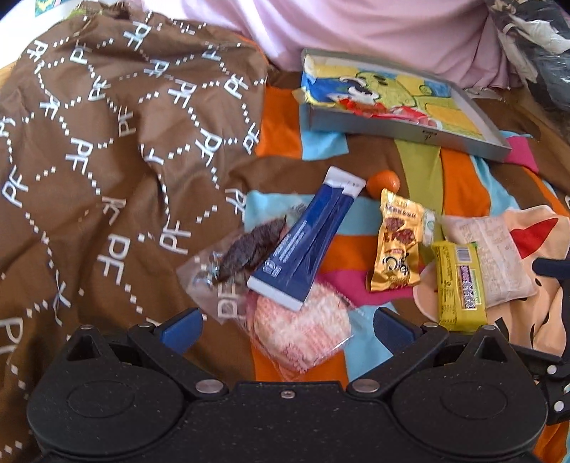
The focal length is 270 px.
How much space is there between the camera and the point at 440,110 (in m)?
0.392

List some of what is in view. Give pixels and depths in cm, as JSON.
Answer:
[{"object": "colourful patchwork blanket", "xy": [420, 168], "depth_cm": 30.9}, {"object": "shallow grey box", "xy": [403, 131], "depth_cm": 30.9}, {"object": "small orange fruit", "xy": [383, 182], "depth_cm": 26.3}, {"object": "gold packet", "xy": [395, 242], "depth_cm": 24.8}, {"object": "blue sachet", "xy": [309, 234], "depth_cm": 22.8}, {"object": "pale packet", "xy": [492, 256], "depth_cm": 24.1}]

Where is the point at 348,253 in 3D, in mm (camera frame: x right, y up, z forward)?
(58, -7, 253)

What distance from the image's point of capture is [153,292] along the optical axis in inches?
6.49

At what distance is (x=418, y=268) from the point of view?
0.252 metres

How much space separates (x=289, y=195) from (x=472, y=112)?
444 millimetres

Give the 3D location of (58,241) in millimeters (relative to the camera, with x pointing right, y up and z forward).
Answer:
(-165, 3, 139)

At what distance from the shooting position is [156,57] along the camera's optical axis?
22.4 centimetres

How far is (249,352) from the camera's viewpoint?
169 mm

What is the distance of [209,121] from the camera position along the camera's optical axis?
24.2 cm

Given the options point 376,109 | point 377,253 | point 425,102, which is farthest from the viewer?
point 425,102

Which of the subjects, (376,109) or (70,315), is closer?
(70,315)

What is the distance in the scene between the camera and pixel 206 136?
0.240 m

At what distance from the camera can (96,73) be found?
7.66 inches

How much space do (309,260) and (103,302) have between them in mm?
159

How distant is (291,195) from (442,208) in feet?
0.654

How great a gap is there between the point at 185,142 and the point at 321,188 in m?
0.141

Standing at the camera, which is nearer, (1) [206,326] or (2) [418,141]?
(1) [206,326]
